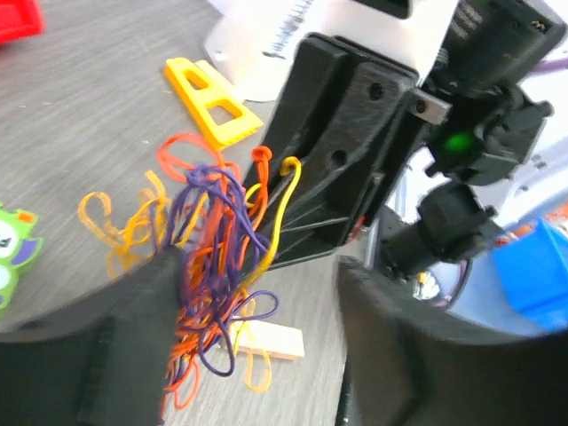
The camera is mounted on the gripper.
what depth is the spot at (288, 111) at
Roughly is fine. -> 18cm
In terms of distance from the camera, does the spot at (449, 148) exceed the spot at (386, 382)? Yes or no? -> yes
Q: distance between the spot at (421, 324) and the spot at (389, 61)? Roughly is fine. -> 13cm
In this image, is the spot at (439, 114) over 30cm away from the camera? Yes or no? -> no
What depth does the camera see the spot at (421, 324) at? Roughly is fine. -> 8cm
